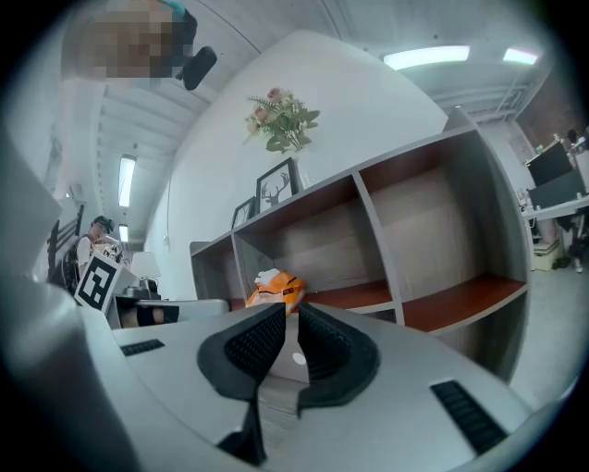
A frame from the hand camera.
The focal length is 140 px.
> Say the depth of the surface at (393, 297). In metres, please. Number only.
0.172
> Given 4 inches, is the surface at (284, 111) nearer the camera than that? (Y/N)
N.
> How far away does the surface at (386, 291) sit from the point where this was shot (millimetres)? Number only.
220
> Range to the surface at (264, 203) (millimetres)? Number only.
428
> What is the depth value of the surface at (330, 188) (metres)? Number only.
0.242
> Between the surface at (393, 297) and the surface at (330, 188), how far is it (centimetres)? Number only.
20.7
